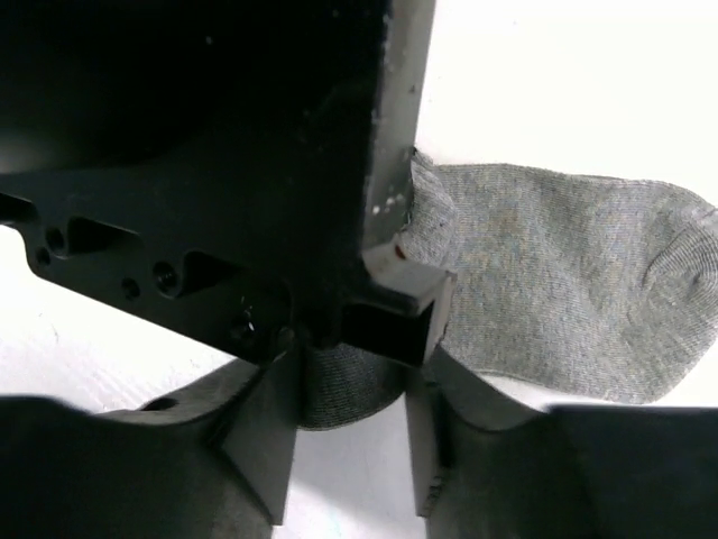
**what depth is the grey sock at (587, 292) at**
Somewhere near 17.1cm.

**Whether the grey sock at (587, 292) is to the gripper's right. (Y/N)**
Y.

